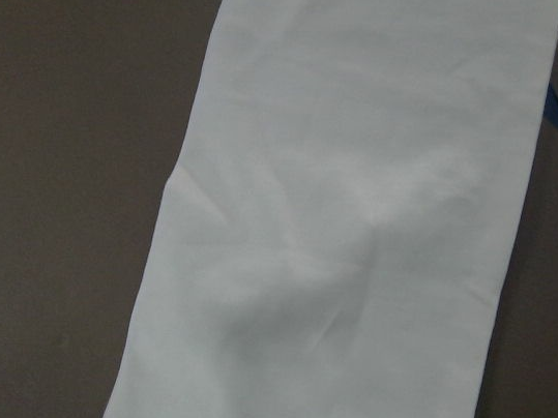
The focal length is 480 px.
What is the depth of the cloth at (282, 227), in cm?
17.3
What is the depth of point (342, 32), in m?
0.187
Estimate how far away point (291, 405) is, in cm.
16.2
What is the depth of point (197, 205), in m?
0.181
